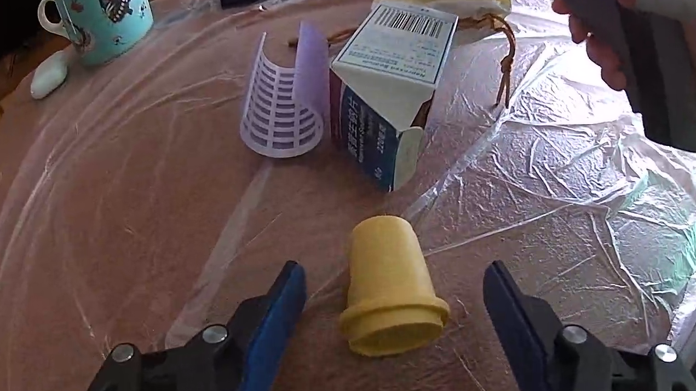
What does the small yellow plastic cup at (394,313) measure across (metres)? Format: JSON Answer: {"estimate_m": 0.028}
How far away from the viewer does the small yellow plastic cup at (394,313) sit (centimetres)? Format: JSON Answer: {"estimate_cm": 9.1}
